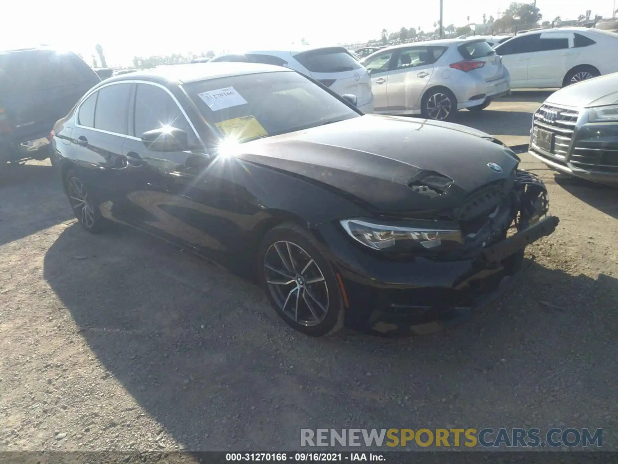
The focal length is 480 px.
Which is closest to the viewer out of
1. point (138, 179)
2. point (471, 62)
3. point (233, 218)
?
point (233, 218)

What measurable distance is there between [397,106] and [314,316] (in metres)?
7.82

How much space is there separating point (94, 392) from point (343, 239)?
1.79 meters

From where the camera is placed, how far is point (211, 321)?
349 centimetres

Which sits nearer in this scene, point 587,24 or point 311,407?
point 311,407

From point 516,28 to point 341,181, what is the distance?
52.9m

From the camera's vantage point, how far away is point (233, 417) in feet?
8.54

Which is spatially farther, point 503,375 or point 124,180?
point 124,180

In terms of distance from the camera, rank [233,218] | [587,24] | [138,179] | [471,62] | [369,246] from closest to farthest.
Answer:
[369,246], [233,218], [138,179], [471,62], [587,24]

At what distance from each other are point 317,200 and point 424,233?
0.63m

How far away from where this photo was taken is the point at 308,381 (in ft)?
9.20

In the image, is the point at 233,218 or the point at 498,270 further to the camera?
the point at 233,218

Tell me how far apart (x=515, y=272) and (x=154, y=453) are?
2.32 m

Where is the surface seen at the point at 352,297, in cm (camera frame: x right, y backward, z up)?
(24, -267, -37)

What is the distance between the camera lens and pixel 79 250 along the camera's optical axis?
16.6ft

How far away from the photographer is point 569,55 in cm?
1070

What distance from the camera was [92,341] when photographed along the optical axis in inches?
136

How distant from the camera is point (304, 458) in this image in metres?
2.34

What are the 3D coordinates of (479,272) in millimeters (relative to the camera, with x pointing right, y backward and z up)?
(927, -2617, -218)

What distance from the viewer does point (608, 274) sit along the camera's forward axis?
3.41m

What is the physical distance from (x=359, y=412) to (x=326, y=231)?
983 mm

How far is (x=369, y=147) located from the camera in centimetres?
318

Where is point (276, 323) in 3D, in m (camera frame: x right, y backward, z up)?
(-0.23, -3.37, -0.64)
